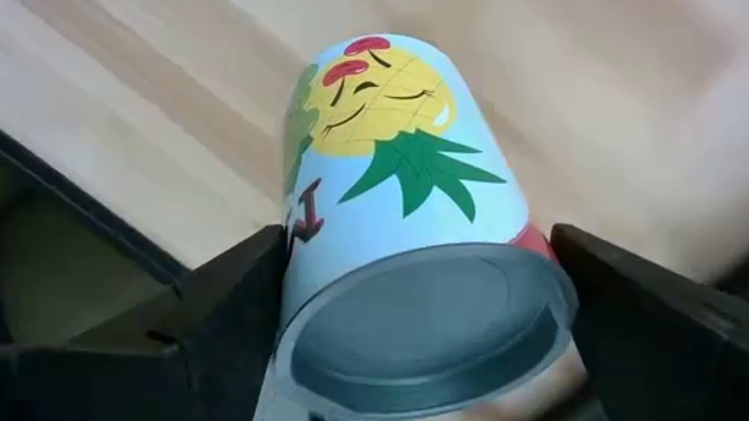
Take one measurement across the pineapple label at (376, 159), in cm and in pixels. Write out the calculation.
True size: about 4.9 cm
Endpoints: (285, 174), (494, 141)
Size in the image = sqrt((494 - 285)^2 + (174 - 141)^2) = 212 px
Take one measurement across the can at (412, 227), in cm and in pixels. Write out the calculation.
True size: about 5.2 cm
Endpoints: (285, 221), (541, 235)
Size in the image = sqrt((541 - 285)^2 + (235 - 221)^2) = 256 px
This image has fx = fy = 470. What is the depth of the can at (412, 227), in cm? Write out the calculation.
Distance = focal length * true size / size in the image = 470 * 5.2 / 256 = 9.5 cm
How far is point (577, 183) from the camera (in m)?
0.24
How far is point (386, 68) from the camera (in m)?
0.12
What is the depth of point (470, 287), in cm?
10.0
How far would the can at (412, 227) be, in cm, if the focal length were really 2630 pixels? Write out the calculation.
Distance = focal length * true size / size in the image = 2630 * 5.2 / 256 = 53.4 cm
